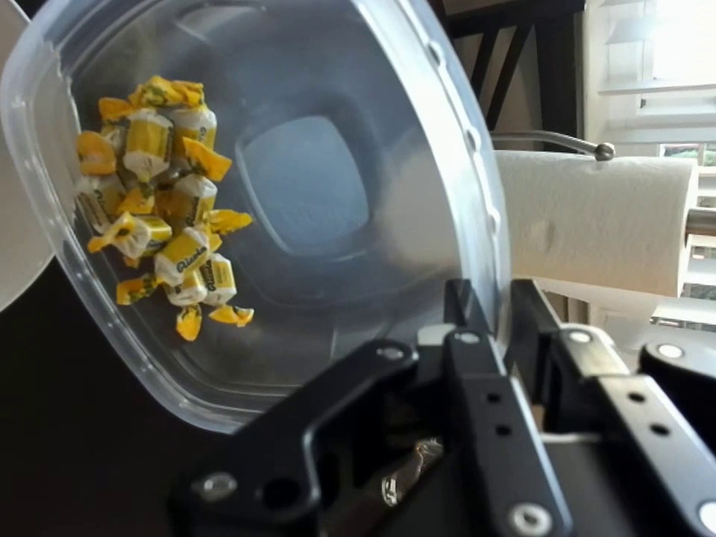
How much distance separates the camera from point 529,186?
494mm

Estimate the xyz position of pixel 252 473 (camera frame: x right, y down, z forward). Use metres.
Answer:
(-0.017, 0.032, 0.088)

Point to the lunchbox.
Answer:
(304, 187)

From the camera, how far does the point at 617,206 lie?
45.3 cm

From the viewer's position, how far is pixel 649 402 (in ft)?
0.306

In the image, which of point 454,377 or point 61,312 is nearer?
point 454,377

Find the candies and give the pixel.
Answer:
[154,230]

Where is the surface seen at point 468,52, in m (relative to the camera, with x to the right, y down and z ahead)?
(0.146, -0.287, 0.719)

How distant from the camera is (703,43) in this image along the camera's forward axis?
2.164ft

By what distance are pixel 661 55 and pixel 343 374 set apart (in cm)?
76.0

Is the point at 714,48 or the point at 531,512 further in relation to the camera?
the point at 714,48

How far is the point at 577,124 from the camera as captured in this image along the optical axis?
0.736 m

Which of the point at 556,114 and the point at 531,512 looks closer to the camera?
the point at 531,512

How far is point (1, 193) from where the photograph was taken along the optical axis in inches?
10.33

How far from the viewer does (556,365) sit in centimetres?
12.2

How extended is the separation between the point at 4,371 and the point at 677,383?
32.6 centimetres

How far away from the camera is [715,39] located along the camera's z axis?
2.139ft

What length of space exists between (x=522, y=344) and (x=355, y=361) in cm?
5.6

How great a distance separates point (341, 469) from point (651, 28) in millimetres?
756
